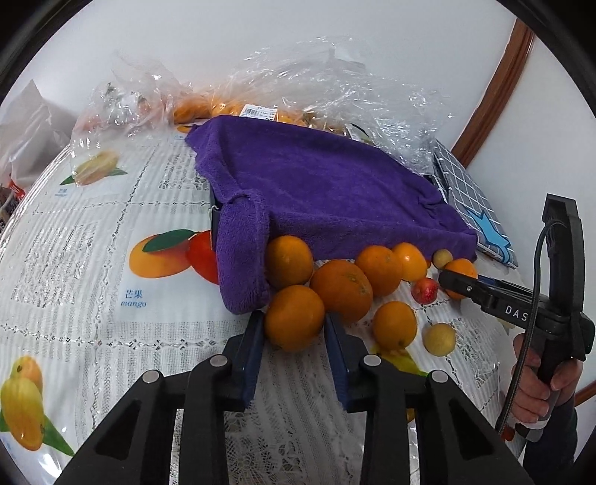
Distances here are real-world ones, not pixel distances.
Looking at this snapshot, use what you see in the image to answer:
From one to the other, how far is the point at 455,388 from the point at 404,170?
364 mm

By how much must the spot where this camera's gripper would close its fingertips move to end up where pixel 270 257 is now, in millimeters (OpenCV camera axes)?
(-14, -35, 2)

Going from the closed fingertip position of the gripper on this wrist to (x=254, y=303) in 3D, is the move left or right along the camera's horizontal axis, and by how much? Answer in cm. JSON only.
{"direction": "left", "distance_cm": 2.0}

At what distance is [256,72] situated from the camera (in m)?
0.306

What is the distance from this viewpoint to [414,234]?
0.189 m

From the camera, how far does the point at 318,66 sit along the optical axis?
323 millimetres

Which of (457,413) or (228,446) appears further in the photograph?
(228,446)

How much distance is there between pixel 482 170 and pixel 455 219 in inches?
18.85

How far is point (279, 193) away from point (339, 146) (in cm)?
17.0

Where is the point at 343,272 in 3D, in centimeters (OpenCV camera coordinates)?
(2.9, 0.8, 13.4)

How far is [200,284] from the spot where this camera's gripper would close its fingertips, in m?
0.060

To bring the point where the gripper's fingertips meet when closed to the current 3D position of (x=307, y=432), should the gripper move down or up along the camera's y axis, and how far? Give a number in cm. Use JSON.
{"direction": "down", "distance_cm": 5.5}

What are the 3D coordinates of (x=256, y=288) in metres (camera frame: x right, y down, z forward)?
(-0.019, 0.015, 0.112)

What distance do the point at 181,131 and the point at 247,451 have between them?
350mm

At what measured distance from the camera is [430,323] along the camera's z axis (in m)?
0.170

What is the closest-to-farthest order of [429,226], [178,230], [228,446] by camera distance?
1. [228,446]
2. [178,230]
3. [429,226]

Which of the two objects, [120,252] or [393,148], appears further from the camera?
[393,148]

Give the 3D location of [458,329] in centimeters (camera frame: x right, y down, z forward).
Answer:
(16.0, 6.9, 17.5)

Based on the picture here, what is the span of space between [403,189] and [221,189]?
300 mm

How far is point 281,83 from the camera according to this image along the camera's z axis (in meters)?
0.328

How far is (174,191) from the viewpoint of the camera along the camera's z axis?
18.0cm

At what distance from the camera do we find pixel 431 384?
0.061 m

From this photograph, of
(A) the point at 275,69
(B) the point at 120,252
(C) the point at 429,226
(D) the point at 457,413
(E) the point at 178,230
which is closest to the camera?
(D) the point at 457,413

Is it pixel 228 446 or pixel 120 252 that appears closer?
pixel 228 446

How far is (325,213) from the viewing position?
8.38 inches

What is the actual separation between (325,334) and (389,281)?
7.2 centimetres

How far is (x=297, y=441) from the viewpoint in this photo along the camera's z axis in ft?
0.289
